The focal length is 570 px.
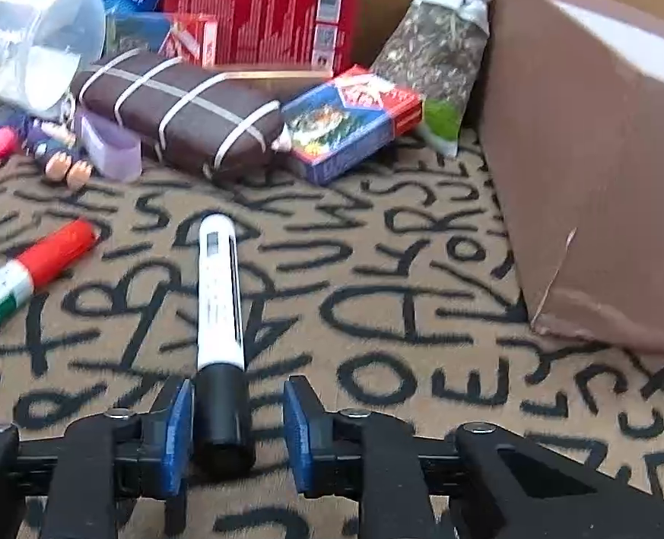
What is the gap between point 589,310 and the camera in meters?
0.227

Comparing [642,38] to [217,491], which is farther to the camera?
[642,38]

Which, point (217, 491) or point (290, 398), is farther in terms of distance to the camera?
point (217, 491)

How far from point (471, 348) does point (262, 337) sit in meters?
0.084

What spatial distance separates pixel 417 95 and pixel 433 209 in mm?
78

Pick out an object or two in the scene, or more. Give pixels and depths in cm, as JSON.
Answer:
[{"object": "black-capped marker", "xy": [220, 320], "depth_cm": 19.1}, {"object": "red-capped marker", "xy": [13, 286], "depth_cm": 19.3}]

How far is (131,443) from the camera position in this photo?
91 mm

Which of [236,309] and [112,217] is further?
[112,217]

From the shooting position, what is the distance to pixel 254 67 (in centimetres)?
35.9

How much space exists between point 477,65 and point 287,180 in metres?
0.167

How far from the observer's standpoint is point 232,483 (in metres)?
0.159

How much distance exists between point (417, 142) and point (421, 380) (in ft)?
0.676

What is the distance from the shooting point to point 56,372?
180mm

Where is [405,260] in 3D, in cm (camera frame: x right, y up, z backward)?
(3.5, 0.4, -26.8)

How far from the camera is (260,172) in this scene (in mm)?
319

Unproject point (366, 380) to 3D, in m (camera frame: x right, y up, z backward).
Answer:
(0.013, -0.040, -0.203)

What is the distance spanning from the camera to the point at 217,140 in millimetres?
286

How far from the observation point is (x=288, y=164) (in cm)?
32.2
